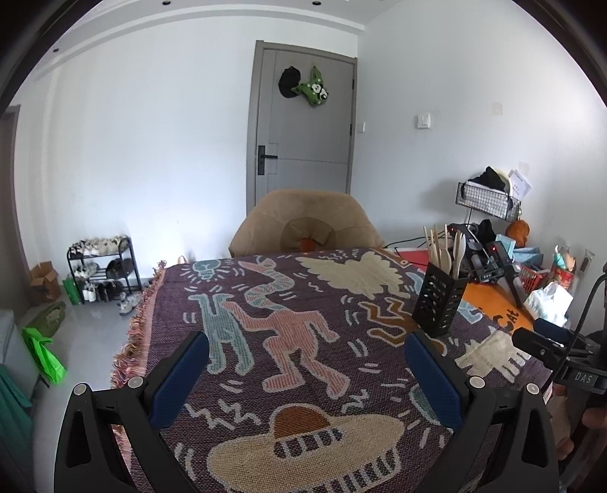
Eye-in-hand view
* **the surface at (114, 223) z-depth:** 4.6 feet
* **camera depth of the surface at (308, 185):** 6.0 feet
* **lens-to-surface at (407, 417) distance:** 0.7 feet
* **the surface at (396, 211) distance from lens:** 4.6 feet
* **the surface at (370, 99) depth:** 4.7 feet
